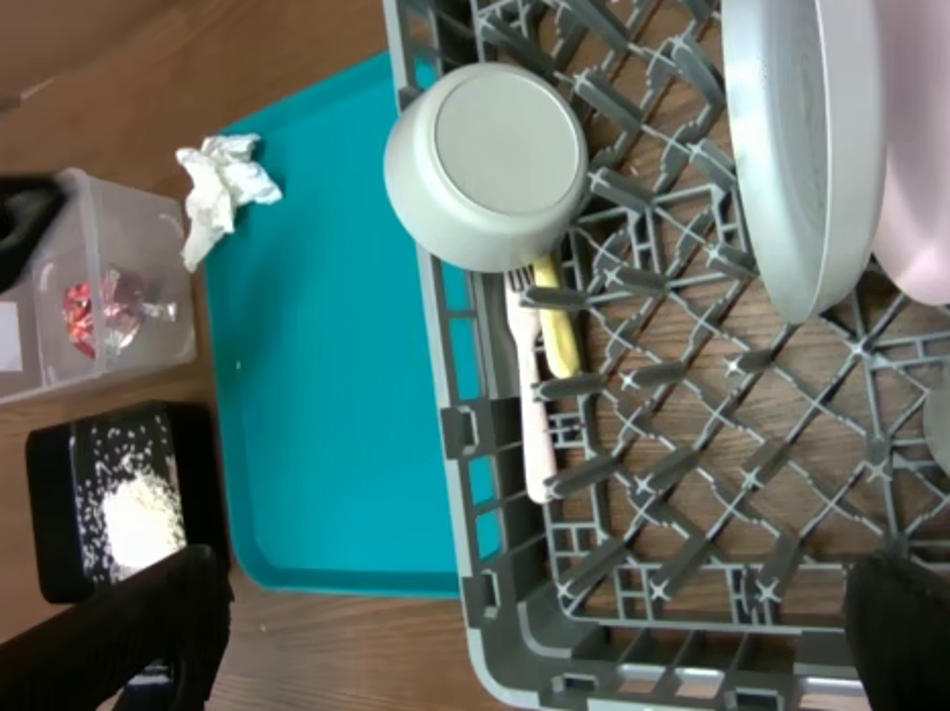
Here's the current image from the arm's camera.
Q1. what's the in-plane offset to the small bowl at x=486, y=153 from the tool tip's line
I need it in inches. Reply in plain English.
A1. Jog 1.1 inches to the left and 0.6 inches up.

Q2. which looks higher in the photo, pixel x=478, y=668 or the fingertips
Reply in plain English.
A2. The fingertips are higher in the photo.

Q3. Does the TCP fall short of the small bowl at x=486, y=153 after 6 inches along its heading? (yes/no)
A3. yes

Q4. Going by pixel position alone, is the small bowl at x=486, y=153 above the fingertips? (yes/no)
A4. Yes.

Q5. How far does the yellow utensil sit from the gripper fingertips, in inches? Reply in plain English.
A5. Roughly 12.5 inches.

